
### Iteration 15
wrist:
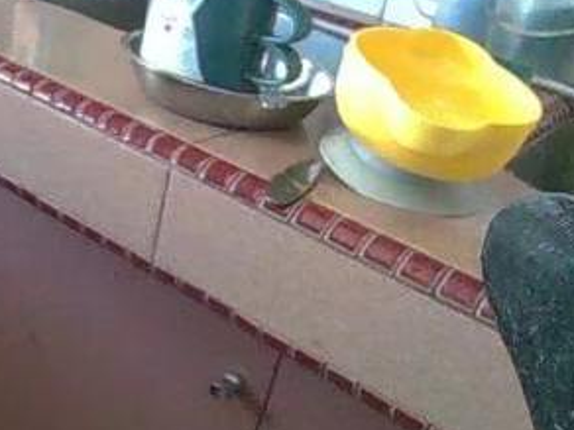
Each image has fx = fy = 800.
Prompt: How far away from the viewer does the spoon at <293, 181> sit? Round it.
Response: 41 cm

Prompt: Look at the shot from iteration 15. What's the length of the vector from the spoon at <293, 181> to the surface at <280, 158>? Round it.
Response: 3 cm


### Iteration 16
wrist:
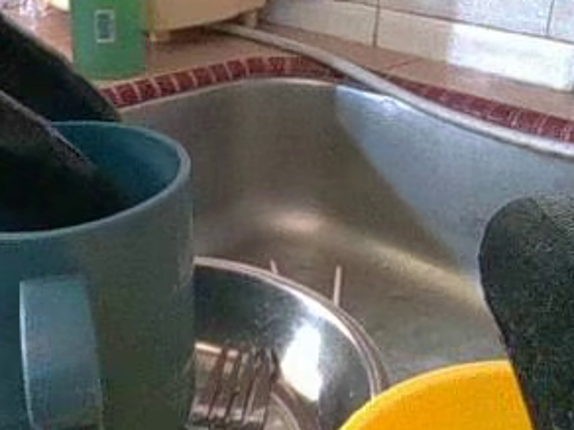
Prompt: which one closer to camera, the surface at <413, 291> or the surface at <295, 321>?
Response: The surface at <295, 321>

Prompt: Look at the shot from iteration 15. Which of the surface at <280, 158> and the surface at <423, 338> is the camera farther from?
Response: The surface at <280, 158>

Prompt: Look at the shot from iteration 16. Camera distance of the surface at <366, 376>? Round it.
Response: 26 cm


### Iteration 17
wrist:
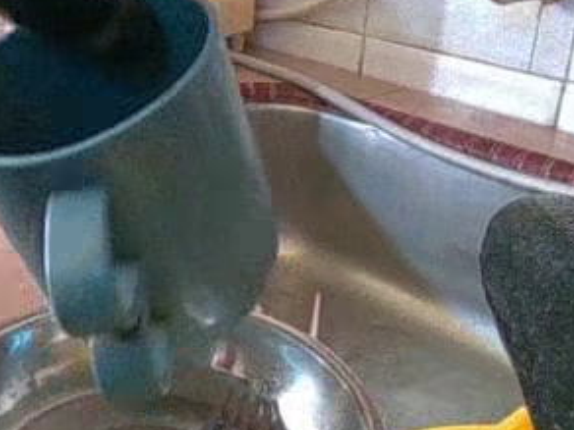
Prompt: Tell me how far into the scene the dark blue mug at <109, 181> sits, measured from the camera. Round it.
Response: 18 cm


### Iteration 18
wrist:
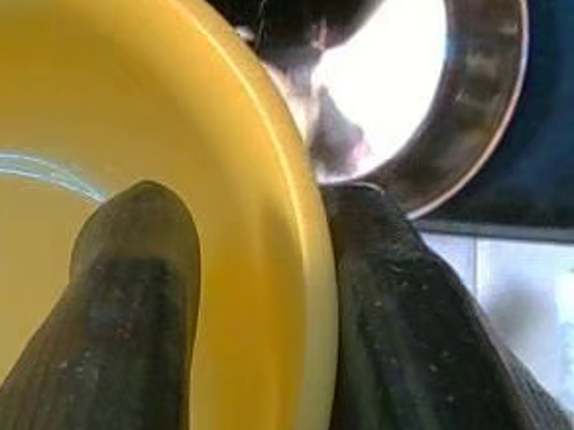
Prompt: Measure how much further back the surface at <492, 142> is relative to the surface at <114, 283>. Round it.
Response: 49 cm

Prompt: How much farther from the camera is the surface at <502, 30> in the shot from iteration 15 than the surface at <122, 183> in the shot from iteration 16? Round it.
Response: 53 cm

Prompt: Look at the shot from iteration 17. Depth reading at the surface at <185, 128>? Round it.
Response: 19 cm

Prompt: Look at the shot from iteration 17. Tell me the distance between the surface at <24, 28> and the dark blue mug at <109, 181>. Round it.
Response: 7 cm

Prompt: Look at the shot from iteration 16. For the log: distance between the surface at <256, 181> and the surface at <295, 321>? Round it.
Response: 40 cm

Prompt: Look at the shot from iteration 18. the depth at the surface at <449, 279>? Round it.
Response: 7 cm

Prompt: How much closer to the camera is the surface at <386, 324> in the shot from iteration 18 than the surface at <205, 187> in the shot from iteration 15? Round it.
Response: 34 cm

